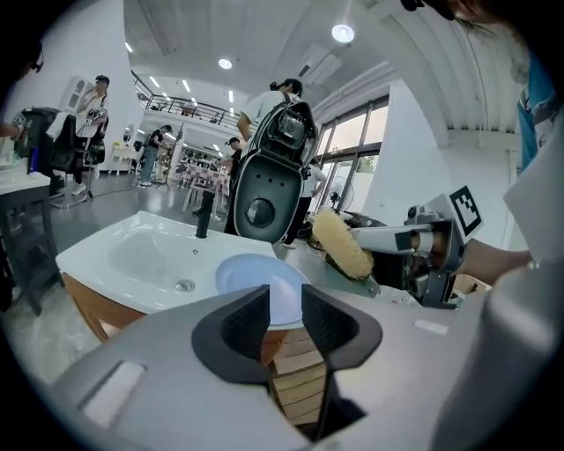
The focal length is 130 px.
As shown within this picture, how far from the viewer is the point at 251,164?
619 mm

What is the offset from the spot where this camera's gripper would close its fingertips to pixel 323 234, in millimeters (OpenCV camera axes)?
(43, -37, 54)

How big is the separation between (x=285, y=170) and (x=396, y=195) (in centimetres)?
220.0

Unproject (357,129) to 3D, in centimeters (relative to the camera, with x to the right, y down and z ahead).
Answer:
(219.4, -277.2, 319.2)

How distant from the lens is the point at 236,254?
1.531 feet

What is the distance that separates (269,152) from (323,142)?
5.201 m

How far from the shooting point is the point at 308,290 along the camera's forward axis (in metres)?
0.091

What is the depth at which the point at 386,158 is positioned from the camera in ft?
6.629

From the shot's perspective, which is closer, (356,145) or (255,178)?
(255,178)

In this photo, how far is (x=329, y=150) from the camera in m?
4.285

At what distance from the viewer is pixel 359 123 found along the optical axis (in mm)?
3133

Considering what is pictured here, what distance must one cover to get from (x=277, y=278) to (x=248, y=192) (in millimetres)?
454

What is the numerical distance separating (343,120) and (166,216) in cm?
557.7

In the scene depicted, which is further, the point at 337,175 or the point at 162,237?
the point at 337,175

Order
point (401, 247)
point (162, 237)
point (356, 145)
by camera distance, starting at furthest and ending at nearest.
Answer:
point (356, 145)
point (162, 237)
point (401, 247)

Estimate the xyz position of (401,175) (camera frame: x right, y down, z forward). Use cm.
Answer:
(200.0, -78.6, 175.8)

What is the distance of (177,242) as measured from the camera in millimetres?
384

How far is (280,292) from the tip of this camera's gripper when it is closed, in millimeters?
247

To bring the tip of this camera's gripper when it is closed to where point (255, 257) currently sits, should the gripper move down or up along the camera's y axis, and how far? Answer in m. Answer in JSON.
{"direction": "down", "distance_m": 0.061}

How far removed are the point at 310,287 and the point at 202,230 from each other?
479 millimetres

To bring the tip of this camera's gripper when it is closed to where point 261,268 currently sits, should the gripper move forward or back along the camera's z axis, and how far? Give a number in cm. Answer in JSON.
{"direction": "forward", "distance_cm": 28.5}

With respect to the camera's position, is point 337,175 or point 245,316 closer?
point 245,316

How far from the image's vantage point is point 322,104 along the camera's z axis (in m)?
3.774

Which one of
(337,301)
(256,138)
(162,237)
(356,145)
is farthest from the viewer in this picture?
(356,145)

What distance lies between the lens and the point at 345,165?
11.538ft

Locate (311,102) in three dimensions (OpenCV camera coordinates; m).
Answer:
(1.095, -4.699, 4.135)

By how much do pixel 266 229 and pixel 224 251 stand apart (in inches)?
11.41
